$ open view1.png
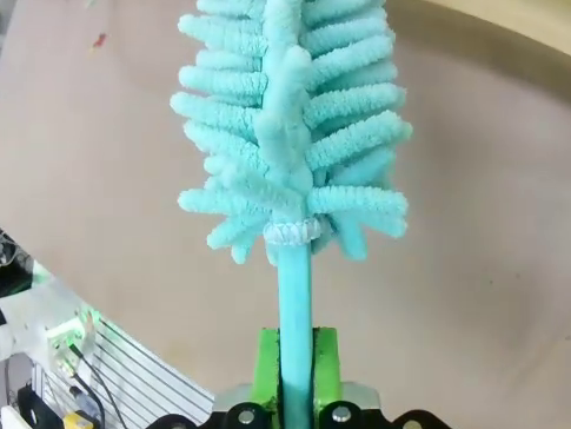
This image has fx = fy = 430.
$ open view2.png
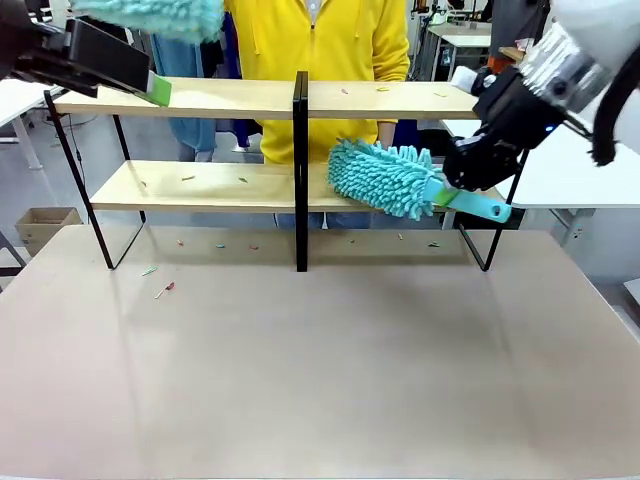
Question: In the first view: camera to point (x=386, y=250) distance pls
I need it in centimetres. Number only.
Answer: 39.6

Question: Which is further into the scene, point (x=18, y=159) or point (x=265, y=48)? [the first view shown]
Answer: point (x=18, y=159)

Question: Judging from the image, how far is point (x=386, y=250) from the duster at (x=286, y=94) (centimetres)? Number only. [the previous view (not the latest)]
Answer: 31.2

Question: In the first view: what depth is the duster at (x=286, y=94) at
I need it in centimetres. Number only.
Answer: 10.6

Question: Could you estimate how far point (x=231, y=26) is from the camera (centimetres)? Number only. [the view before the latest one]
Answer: 11.6

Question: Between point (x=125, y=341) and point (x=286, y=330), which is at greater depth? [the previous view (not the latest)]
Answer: point (x=125, y=341)

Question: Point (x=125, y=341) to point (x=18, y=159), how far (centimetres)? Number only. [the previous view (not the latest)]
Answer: 39.2

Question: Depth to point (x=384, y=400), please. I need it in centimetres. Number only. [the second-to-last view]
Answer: 40.6

